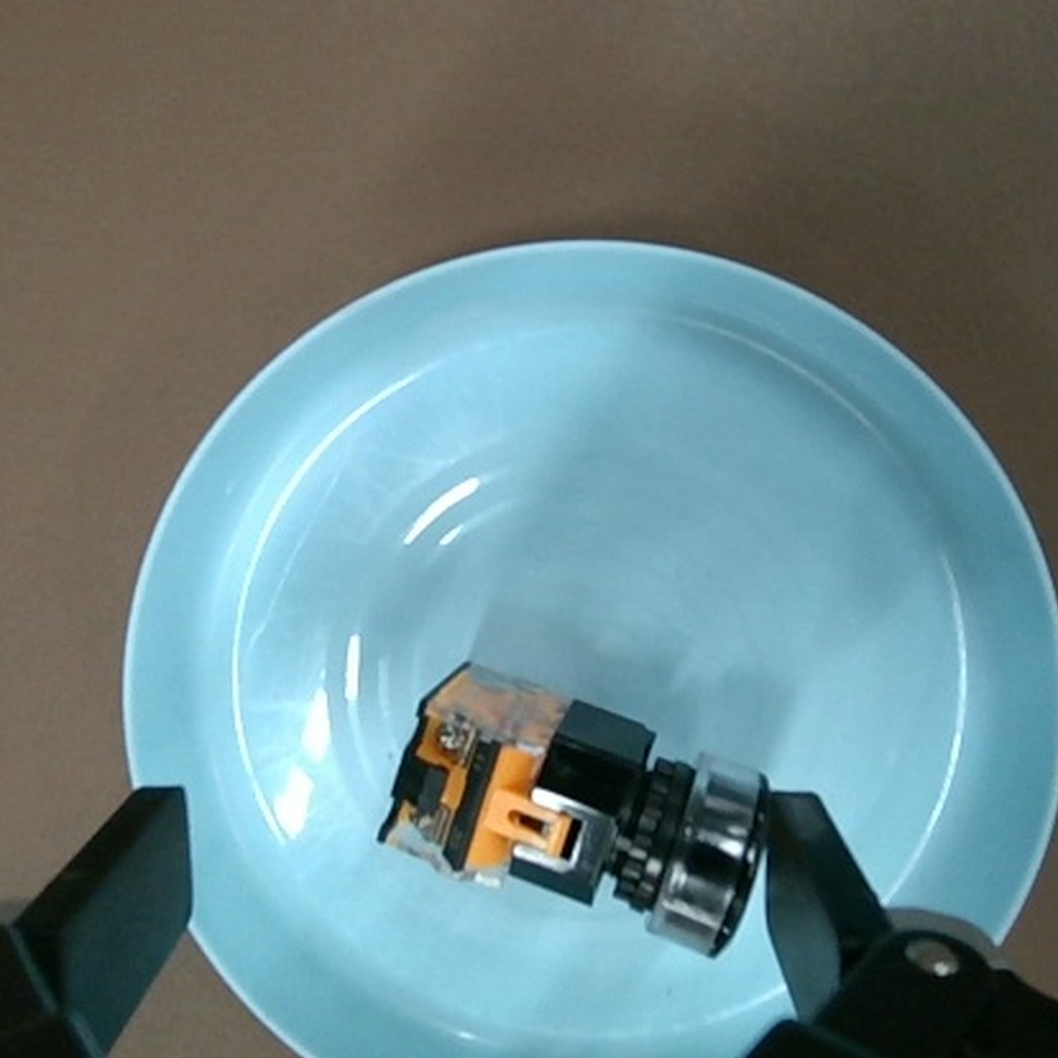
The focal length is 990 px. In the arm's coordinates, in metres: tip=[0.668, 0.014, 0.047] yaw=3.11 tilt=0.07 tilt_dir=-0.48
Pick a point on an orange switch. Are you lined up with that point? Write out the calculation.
Orange switch: pixel (560, 806)
Where the gripper would land: (488, 810)
Gap right in the image ≈ 0.013 m
Gap up in the image ≈ 0.001 m
Image right, in the arm's axes = (cos(yaw), sin(yaw)) = (cos(3.11), sin(3.11)) = (-1.000, 0.032)
Image up, in the arm's axes = (-sin(yaw), cos(yaw)) = (-0.032, -1.000)
Move = gap right × image right + gap up × image up = 0.013 × (-1.000, 0.032) + 0.001 × (-0.032, -1.000) = (-0.013, -0.001) m
Target = tip + move = (0.668, 0.014) + (-0.013, -0.001) = (0.655, 0.013) m
Distance to move = √((-0.013)² + (-0.001)²) = 0.013 m
Lined up (within 0.02 m)? 0.013 < 0.02, so yes
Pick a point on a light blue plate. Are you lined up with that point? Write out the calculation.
Light blue plate: pixel (599, 272)
Where the gripper would land: (488, 810)
Gap right in the image ≈ 0.021 m
Gap up in the image ≈ 0.099 m
Image right, in the arm's axes = (cos(yaw), sin(yaw)) = (cos(3.11), sin(3.11)) = (-1.000, 0.032)
Image up, in the arm's axes = (-sin(yaw), cos(yaw)) = (-0.032, -1.000)
Move = gap right × image right + gap up × image up = 0.021 × (-1.000, 0.032) + 0.099 × (-0.032, -1.000) = (-0.024, -0.098) m
Target = tip + move = (0.668, 0.014) + (-0.024, -0.098) = (0.644, -0.084) m
Distance to move = √((-0.024)² + (-0.098)²) = 0.101 m
Lined up (within 0.02 m)? 0.101 ≥ 0.02, so no
